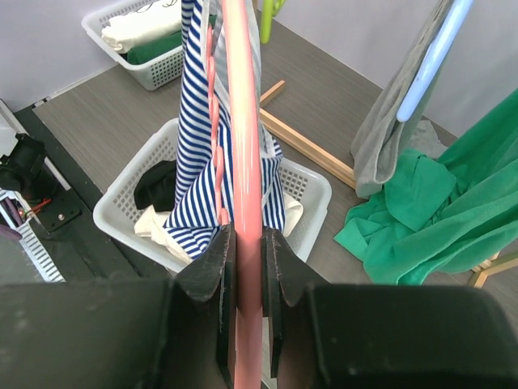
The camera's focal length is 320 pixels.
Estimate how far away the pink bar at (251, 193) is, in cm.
13.0
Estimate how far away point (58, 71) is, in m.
0.81
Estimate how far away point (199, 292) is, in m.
0.07
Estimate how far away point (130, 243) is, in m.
0.50
